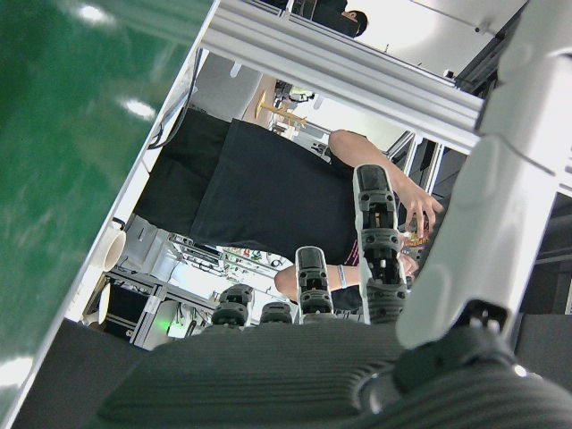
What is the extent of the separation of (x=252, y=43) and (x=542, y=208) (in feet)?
1.517

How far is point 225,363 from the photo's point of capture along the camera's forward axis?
0.088 m

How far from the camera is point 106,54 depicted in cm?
16.2

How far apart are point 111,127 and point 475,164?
0.536 feet

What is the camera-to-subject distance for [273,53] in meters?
0.485

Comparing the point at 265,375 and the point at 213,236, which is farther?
the point at 213,236

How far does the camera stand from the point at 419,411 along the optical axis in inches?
2.73

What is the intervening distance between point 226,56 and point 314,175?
2.507 feet

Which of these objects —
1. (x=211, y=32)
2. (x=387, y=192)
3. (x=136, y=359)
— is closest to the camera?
(x=387, y=192)

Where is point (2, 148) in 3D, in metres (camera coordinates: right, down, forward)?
(-0.084, -0.020, 0.121)

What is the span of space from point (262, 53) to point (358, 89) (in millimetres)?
121

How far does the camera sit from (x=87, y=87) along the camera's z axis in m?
0.157

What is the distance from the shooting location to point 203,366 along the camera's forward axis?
3.44 inches

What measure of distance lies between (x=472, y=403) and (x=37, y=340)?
0.188m

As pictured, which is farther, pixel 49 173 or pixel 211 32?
pixel 211 32

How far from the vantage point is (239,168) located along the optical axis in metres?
1.196

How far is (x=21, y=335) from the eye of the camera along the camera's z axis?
17.1cm

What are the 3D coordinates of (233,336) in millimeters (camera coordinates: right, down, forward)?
(-13, 28, 98)

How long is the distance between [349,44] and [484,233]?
18.71 inches

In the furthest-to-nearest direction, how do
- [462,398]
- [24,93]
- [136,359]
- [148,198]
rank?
[148,198] → [136,359] → [24,93] → [462,398]

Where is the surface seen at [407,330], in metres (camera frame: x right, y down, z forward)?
(0.024, 0.023, 0.084)

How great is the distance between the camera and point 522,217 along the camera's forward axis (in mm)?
76

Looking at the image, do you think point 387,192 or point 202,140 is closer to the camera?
point 387,192
